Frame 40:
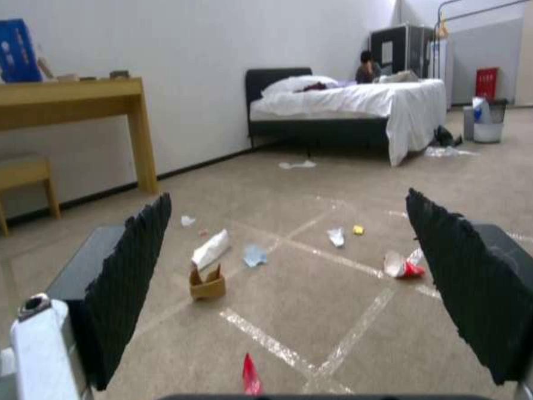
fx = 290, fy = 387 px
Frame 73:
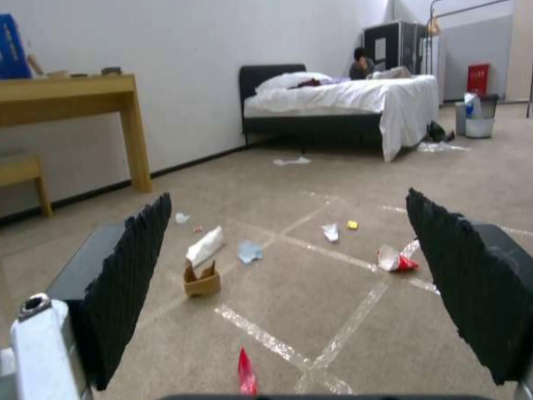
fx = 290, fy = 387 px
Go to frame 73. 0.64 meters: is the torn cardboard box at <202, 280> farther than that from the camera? Yes.
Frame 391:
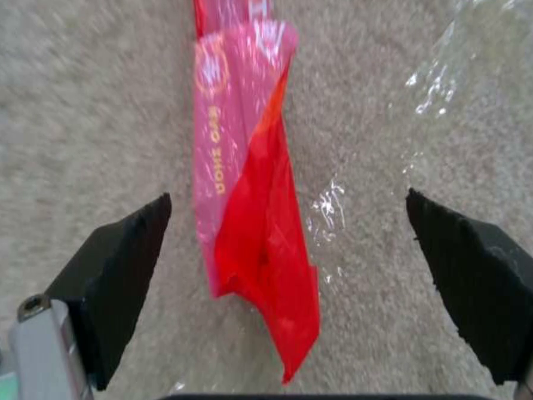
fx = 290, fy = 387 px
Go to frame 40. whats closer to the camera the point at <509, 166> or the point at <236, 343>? Closer: the point at <236, 343>
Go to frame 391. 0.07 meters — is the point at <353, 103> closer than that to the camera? No.
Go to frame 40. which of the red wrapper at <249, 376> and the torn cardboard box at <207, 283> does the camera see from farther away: The torn cardboard box is the farther one.
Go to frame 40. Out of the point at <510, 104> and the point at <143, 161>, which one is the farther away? the point at <510, 104>
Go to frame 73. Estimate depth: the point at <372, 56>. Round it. Depth: 5.8 meters.
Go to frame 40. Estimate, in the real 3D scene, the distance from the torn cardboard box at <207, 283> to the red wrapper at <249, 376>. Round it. Looks like 0.4 meters.
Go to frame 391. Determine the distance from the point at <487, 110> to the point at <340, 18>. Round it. About 0.1 meters.
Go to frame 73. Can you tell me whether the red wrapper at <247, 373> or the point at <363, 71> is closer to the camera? the red wrapper at <247, 373>
